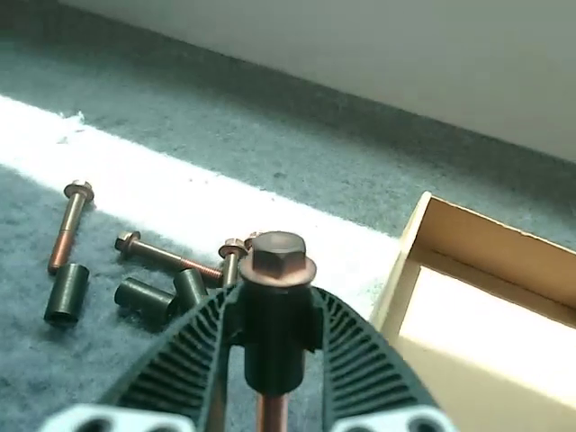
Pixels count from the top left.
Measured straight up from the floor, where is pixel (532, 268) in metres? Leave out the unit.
0.023

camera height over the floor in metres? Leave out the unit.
0.234

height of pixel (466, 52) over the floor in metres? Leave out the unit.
0.078

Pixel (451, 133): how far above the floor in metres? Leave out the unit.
0.000

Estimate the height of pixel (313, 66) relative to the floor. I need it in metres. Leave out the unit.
0.018

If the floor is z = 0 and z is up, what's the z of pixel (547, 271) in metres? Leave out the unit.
0.026

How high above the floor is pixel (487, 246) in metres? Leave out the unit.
0.027

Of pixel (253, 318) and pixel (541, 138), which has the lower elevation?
pixel (541, 138)

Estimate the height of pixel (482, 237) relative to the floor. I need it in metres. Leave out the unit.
0.033

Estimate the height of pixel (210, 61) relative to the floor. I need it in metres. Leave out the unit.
0.000

